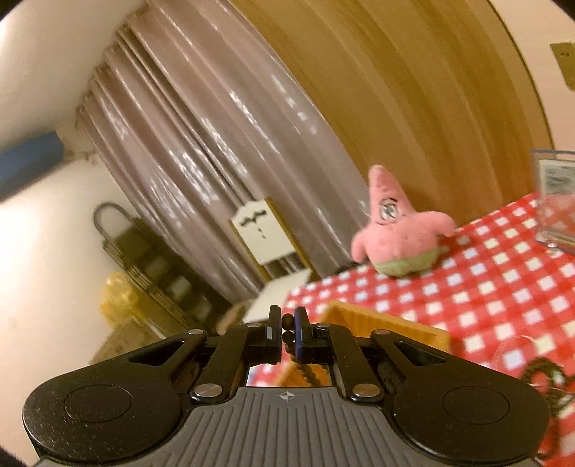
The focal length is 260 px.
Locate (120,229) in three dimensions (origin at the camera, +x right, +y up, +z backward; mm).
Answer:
(-1455, 163, -2023)

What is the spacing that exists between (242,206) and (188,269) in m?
0.932

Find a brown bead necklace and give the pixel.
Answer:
(288,336)

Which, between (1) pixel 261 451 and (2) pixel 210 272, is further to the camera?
(2) pixel 210 272

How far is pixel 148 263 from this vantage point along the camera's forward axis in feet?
6.755

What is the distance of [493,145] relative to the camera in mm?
433

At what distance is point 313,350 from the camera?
89 mm

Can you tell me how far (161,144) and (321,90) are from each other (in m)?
1.536

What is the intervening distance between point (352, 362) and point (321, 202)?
5.076 feet

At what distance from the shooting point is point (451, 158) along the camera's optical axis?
488mm

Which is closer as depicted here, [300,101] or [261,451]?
[261,451]

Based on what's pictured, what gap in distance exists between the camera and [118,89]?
1.487 m

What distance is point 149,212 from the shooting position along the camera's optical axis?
2073mm

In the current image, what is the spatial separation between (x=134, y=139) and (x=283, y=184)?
3.973ft

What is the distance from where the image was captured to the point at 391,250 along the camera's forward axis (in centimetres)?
51.2

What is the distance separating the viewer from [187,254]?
219.7 centimetres

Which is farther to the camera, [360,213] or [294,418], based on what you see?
[360,213]

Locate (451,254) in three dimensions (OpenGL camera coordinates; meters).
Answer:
(0.360, -0.014, -0.512)
